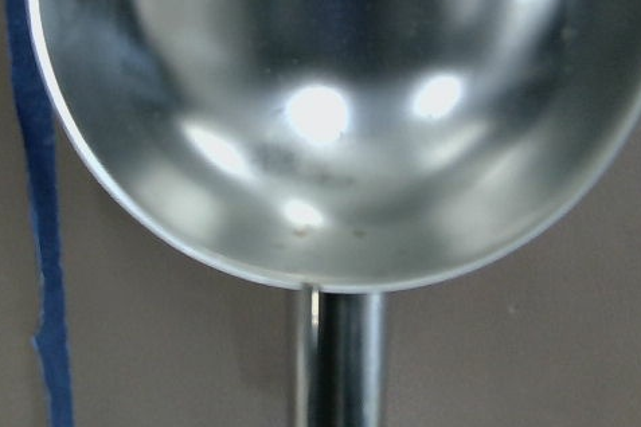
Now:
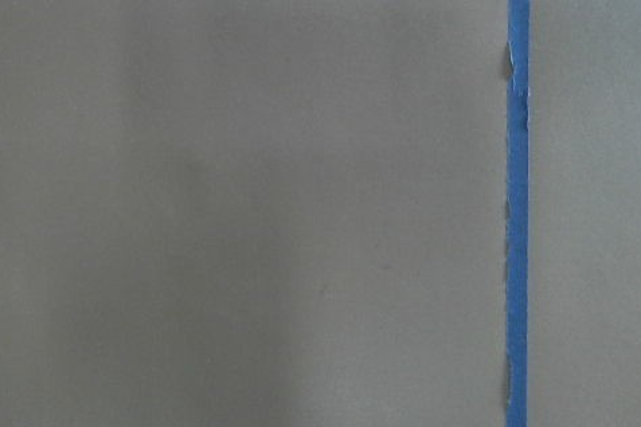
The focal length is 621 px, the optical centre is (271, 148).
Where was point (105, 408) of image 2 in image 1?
out of view
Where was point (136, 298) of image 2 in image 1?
out of view
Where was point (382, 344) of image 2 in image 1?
out of view
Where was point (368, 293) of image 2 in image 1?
out of view
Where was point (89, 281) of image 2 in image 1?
out of view
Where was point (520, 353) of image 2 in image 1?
out of view
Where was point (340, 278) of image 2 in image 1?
out of view
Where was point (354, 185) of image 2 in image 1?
out of view
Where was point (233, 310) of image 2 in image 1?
out of view
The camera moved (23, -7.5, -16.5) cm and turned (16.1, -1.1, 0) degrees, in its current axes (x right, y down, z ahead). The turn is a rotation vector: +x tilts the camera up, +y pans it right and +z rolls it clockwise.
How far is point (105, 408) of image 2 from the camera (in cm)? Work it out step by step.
In image 1: out of view, so can't triangulate
Depth ≈ 30.7 cm
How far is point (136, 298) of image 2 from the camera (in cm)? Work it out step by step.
In image 1: out of view, so can't triangulate
Depth ≈ 30.7 cm
